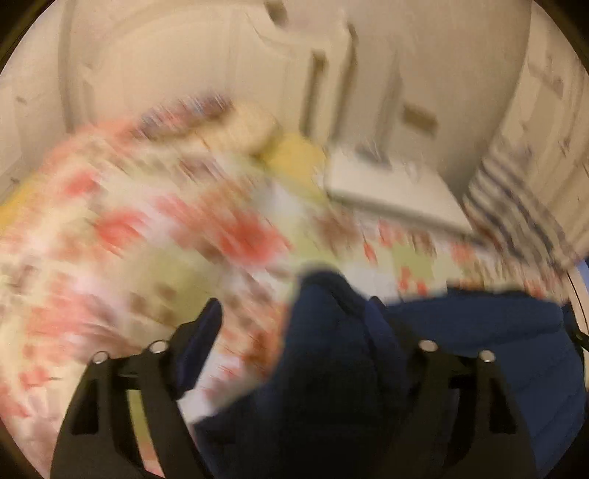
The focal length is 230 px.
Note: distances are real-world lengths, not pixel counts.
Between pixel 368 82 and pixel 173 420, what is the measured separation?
1009 mm

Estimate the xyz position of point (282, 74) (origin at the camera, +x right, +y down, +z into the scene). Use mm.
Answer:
(-45, -657, 714)

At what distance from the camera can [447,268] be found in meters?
0.252

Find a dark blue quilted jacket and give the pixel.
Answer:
[491,320]

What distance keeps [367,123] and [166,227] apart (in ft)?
2.987

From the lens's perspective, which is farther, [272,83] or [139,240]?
[272,83]

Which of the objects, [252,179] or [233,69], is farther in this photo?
[233,69]

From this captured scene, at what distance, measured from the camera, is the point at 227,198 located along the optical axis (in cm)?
24.6

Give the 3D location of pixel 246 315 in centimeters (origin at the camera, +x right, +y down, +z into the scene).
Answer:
(-4.1, 6.2, 18.5)

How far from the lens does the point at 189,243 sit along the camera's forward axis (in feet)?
0.640

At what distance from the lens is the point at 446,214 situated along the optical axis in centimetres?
63.9

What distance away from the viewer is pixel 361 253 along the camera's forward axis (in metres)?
0.252

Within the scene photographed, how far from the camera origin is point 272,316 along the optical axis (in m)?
0.189

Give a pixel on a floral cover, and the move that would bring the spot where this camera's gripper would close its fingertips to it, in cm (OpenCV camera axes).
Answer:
(129,228), offset (-15.0, -4.7, 3.8)

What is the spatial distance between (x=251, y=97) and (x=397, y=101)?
0.604 m

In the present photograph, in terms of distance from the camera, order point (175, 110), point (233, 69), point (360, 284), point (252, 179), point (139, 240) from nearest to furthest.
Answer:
point (139, 240)
point (360, 284)
point (252, 179)
point (175, 110)
point (233, 69)

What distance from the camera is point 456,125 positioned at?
0.718 metres

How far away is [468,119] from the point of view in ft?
2.206

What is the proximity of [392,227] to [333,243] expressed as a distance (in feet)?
0.329
